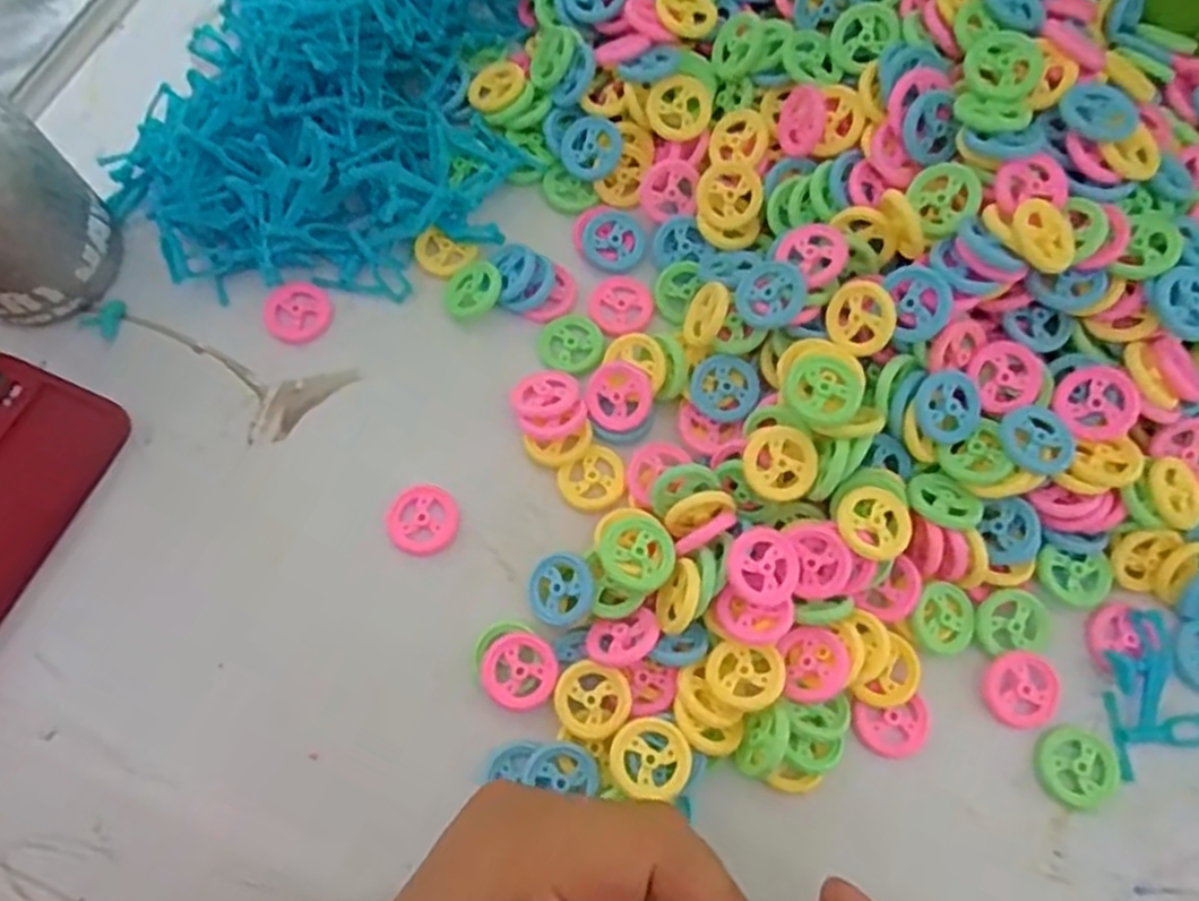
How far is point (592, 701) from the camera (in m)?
0.324
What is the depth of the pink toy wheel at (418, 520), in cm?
36.0
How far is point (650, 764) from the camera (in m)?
0.311
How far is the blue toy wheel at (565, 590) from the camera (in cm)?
33.7
